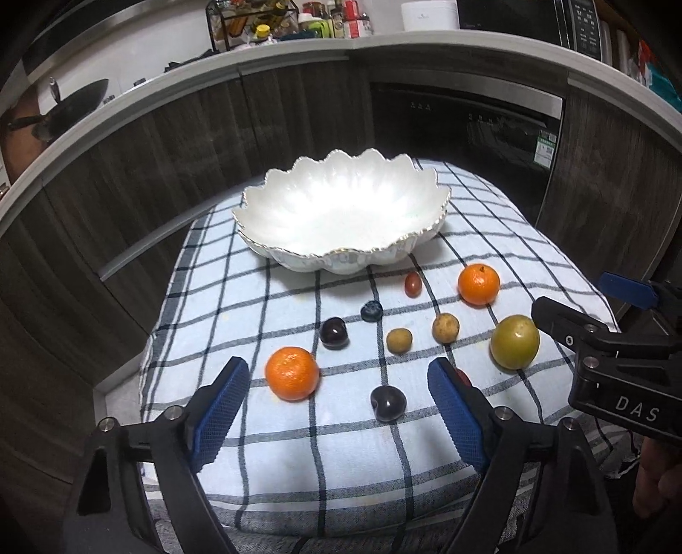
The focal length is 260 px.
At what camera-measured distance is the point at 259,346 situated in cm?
24.9

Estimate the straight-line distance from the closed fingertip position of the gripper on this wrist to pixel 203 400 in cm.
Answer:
7.1

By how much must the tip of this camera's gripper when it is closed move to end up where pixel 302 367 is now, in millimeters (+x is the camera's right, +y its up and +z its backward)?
(-26, -25, -65)

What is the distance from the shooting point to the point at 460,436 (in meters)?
0.07

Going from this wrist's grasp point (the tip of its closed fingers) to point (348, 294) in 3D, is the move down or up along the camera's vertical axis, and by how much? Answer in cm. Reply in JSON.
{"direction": "up", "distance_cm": 3.0}

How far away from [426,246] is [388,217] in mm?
77

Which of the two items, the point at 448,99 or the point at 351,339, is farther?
the point at 448,99

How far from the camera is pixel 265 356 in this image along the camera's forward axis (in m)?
0.24

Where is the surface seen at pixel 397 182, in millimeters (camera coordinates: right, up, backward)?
(97, 172, -384)

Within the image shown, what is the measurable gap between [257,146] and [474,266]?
0.65 m

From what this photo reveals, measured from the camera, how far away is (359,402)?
0.652 ft

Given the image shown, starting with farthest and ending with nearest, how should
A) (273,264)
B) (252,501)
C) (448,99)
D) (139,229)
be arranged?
(139,229)
(448,99)
(273,264)
(252,501)

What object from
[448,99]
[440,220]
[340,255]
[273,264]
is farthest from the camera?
[448,99]

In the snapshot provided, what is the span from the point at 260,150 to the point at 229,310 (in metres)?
0.55

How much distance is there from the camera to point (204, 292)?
0.31 meters

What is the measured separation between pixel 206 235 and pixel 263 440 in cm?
35.2

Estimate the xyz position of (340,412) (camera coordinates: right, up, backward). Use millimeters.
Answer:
(3, -98, -195)

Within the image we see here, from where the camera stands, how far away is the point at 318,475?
0.523ft

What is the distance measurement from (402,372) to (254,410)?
0.13 m

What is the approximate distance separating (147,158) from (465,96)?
0.79 m

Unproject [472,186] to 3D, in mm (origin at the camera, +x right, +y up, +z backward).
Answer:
(251, 192, -412)

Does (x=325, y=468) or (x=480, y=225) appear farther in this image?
(x=480, y=225)

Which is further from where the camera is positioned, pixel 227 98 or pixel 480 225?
pixel 227 98

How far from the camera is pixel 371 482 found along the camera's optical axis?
15.1 cm

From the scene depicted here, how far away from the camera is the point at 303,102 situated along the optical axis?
61.3 cm

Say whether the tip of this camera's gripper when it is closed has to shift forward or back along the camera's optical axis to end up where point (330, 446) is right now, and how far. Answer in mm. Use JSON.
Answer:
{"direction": "forward", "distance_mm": 44}

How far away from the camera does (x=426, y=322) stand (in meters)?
0.24
